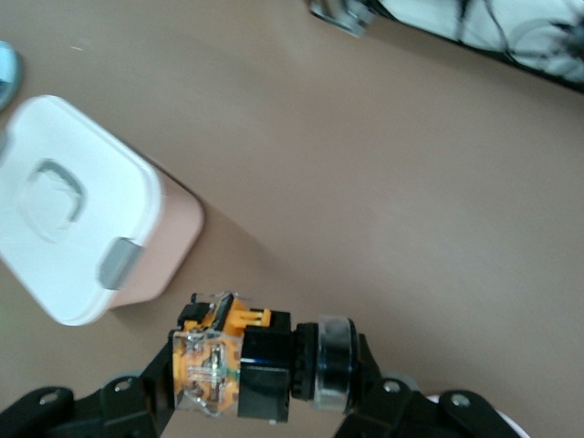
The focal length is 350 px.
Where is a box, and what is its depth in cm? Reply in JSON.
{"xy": [98, 227], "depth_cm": 45.2}
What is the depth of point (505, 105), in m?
0.452
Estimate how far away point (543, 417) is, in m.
0.390
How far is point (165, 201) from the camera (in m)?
0.460
